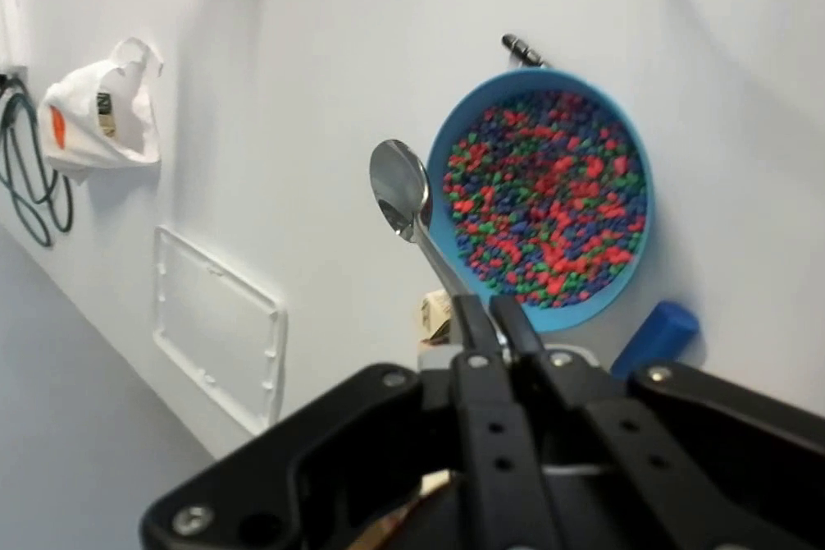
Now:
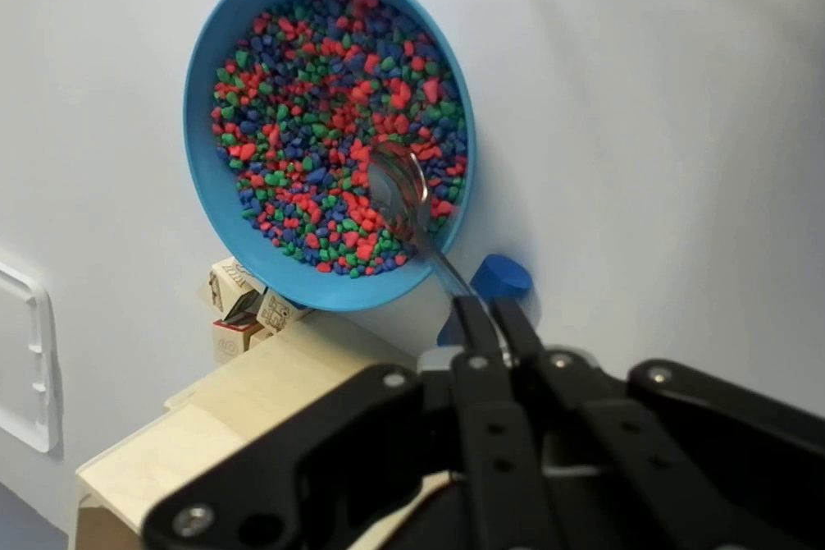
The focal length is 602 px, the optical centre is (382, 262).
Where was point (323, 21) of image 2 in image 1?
[538, 113]
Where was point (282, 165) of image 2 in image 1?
[493, 217]
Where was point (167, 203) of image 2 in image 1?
[392, 244]
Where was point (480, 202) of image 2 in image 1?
[655, 254]
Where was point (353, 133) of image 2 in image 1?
[553, 195]
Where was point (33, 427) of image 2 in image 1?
[256, 417]
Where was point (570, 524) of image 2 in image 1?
on the gripper
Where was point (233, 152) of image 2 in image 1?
[456, 206]
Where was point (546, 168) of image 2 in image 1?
[716, 231]
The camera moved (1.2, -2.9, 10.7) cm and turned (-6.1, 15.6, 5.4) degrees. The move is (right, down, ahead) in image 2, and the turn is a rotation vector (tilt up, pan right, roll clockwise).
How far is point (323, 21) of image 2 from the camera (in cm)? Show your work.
In image 1: (538, 113)
Lens distortion: small
Corrected for the turn = (538, 113) rotated by (6.1, -15.6, -5.4) degrees = (355, 42)
Parallax in x = 355 − 323 = 32 px
Pixels from centre = 355 − 382 = -27 px
Depth = (focal length × move right − pixels from centre × move ahead) ÷ parallax = (602 × 1.2 − (-27) × 10.7) ÷ 32 = (722.4 − (-288.9)) ÷ 32 = 1011.3 ÷ 32 = 31.6 cm
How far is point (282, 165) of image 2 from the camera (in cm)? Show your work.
In image 1: (493, 217)
Lens distortion: small
Corrected for the turn = (493, 217) rotated by (6.1, -15.6, -5.4) degrees = (320, 150)
Parallax in x = 320 − 282 = 38 px
Pixels from centre = 320 − 382 = -62 px
Depth = (focal length × move right − pixels from centre × move ahead) ÷ parallax = (602 × 1.2 − (-62) × 10.7) ÷ 38 = (722.4 − (-663.4)) ÷ 38 = 1385.8 ÷ 38 = 36.5 cm
